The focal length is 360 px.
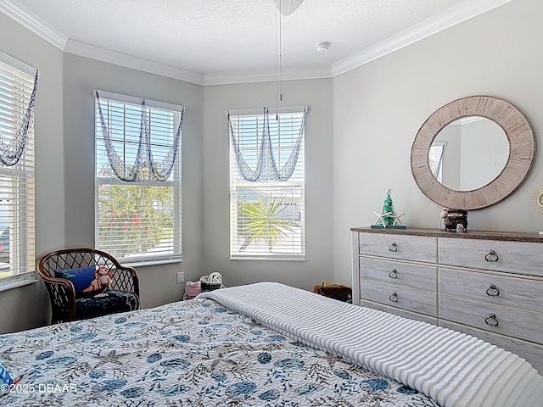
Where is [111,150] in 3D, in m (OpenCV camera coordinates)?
(-1.56, -0.52, 3.54)

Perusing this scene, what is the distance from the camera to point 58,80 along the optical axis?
10.6 ft

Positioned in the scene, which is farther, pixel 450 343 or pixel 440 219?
pixel 440 219

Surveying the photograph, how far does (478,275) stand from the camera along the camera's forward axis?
225cm

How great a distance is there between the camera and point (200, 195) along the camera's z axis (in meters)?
4.17

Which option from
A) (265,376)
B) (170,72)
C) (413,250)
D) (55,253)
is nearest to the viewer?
(265,376)

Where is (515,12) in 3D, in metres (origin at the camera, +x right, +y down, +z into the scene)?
(1.68, -1.31, 2.49)

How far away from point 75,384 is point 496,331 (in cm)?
223

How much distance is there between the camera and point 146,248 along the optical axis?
379cm

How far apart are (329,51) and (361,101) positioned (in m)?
0.58

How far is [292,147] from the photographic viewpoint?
4.03 meters

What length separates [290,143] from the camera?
13.2 feet

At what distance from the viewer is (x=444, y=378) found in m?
1.08

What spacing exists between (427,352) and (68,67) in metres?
3.63

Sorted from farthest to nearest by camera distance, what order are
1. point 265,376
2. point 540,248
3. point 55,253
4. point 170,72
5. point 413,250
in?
point 170,72 → point 55,253 → point 413,250 → point 540,248 → point 265,376

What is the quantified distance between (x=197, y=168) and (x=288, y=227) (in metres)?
1.23

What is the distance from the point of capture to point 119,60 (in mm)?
3600

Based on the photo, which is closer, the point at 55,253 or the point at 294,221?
the point at 55,253

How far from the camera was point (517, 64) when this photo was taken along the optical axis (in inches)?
98.1

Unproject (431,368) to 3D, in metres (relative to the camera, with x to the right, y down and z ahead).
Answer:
(0.50, 0.52, 1.14)

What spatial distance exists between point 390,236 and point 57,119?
3.01 m

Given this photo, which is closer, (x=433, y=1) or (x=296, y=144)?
(x=433, y=1)

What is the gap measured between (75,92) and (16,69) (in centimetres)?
59
